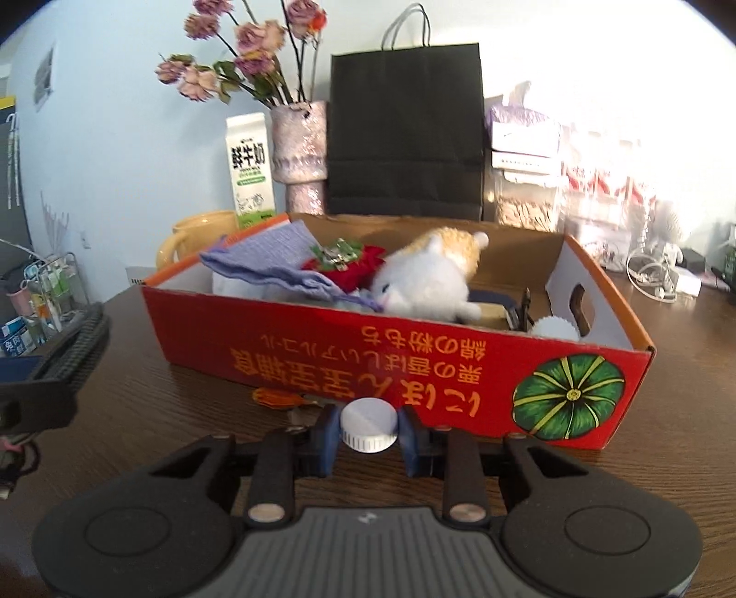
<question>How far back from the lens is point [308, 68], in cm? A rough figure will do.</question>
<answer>49 centimetres</answer>
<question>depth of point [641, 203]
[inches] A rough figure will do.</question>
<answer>16 inches</answer>
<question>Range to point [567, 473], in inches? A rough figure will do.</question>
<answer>3 inches</answer>
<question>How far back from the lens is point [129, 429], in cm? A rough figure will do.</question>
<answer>19 centimetres</answer>
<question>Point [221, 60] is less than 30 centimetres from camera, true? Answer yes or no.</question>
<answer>No</answer>
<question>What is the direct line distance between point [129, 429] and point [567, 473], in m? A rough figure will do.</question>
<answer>0.24 metres</answer>
